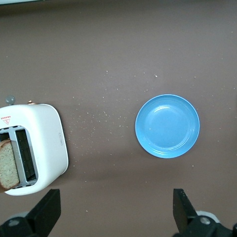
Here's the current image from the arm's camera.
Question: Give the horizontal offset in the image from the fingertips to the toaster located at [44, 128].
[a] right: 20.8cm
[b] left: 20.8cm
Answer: [b] left: 20.8cm

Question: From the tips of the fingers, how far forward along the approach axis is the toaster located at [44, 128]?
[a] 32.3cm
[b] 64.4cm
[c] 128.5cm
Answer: [a] 32.3cm

